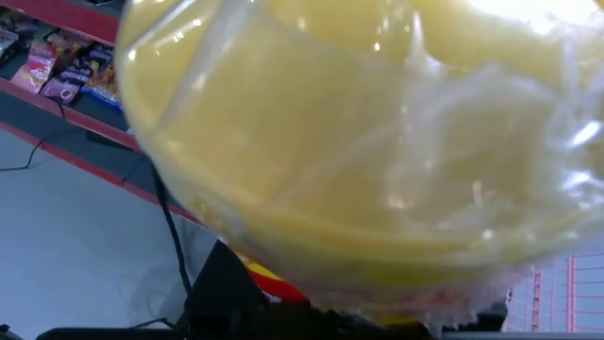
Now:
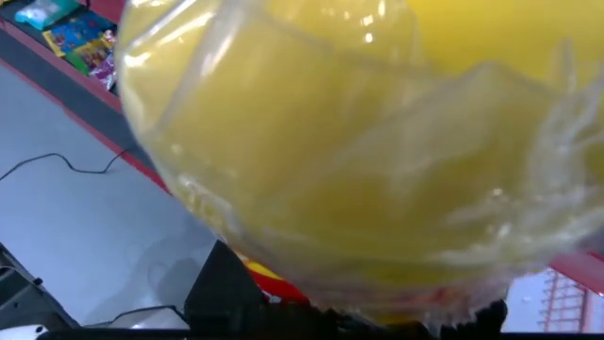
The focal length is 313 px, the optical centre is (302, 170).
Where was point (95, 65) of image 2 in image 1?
out of view
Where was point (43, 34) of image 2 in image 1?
out of view
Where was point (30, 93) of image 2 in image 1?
out of view
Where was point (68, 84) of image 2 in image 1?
out of view
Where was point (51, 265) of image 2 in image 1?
out of view
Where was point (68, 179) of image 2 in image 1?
out of view
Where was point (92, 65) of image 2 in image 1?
out of view
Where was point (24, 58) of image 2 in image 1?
out of view
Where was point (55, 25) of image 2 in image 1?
out of view
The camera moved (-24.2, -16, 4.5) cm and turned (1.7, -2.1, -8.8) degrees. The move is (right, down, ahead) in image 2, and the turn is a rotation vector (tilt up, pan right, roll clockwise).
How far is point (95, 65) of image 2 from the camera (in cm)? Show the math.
In image 1: out of view, so can't triangulate
Depth ~ 98.4 cm
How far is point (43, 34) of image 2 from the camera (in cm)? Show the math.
In image 1: out of view, so can't triangulate
Depth ~ 101.9 cm
